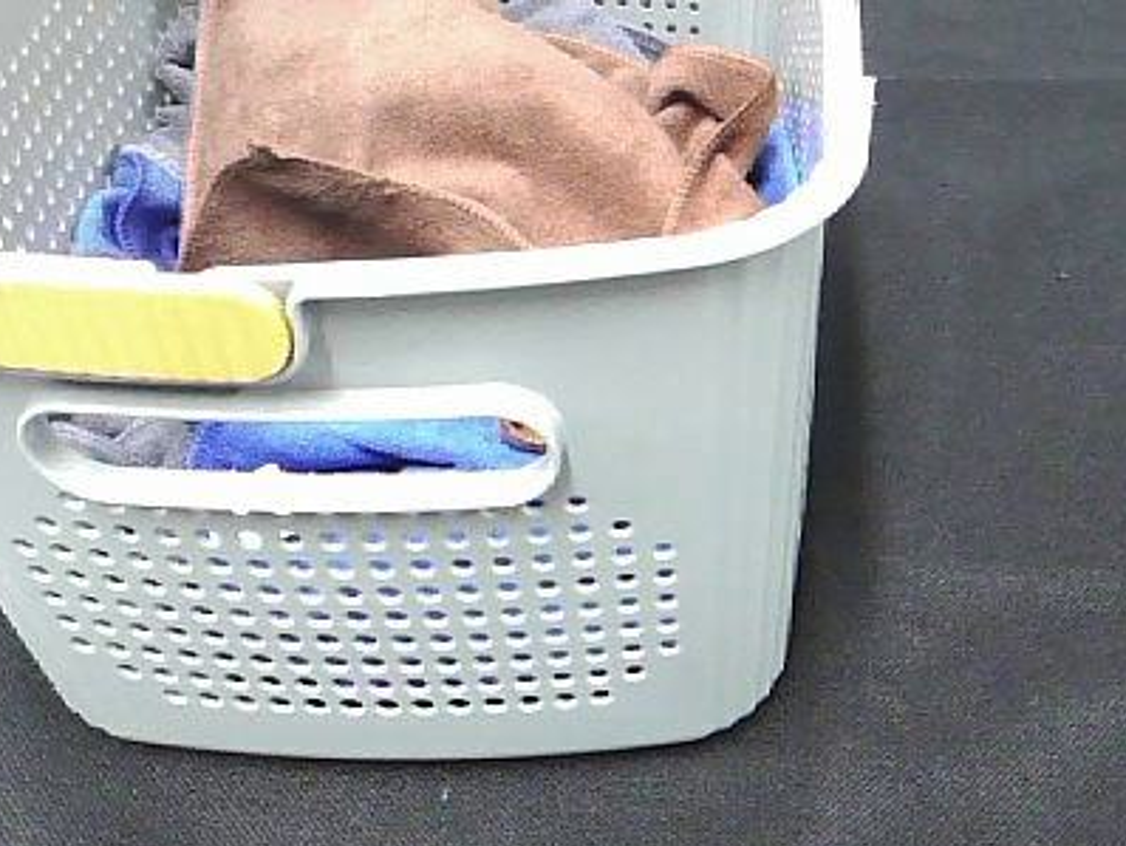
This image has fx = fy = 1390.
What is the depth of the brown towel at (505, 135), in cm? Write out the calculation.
Real span ~ 20.4 cm
Edges: (190, 135), (762, 135)
Span in the image = 762 - 190 = 572 px
Depth = focal length * real span / span in the image = 1390 * 20.4 / 572 = 49.6 cm
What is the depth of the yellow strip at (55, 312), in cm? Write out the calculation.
Real span ~ 2.5 cm
Edges: (50, 373), (61, 255)
Span in the image = sqrt((61 - 50)**2 + (373 - 255)**2) = 119 px
Depth = focal length * real span / span in the image = 1390 * 2.5 / 119 = 29.2 cm
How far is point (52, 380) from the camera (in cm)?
30.4
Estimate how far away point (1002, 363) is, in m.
0.550
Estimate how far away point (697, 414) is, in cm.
32.1
